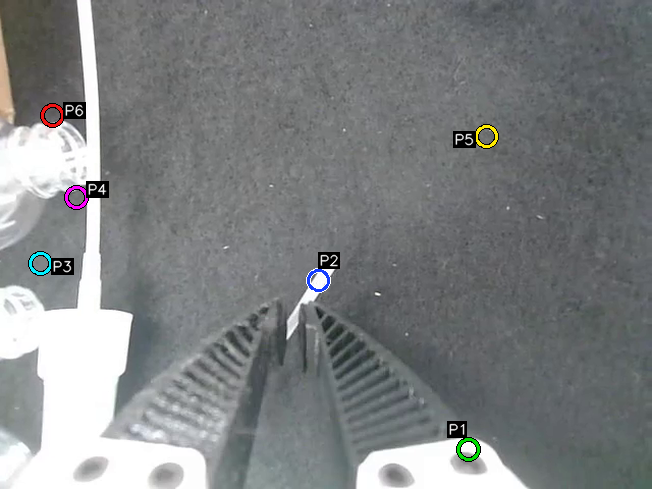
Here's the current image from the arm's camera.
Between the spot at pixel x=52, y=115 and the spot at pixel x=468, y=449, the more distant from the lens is the spot at pixel x=52, y=115.
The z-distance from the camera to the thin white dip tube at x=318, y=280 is 14.0 centimeters.
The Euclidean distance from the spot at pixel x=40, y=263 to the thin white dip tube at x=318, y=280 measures 9.1 centimeters.
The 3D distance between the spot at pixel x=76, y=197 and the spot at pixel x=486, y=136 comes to 13.0 centimeters.
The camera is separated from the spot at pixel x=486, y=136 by 13.7 centimeters.
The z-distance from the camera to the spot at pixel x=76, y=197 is 15.1 centimeters.
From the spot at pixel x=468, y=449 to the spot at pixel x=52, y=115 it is 15.4 centimeters.
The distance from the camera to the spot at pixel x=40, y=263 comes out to 15.1 centimeters.
